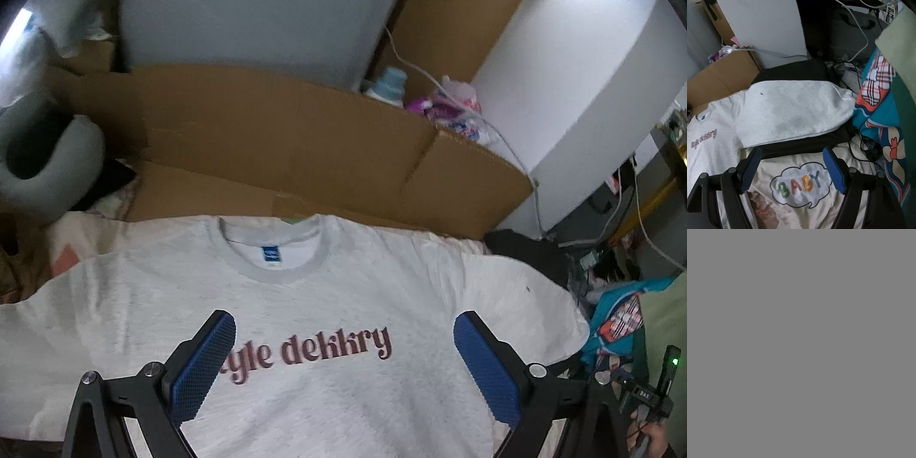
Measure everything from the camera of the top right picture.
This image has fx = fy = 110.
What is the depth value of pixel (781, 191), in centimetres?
24.5 centimetres
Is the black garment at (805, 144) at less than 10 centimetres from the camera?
No
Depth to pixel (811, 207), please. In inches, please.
8.7 inches
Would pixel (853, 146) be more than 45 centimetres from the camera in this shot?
No
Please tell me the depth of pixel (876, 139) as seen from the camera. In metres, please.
0.230 metres
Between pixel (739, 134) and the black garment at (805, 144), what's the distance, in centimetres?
24.0 centimetres
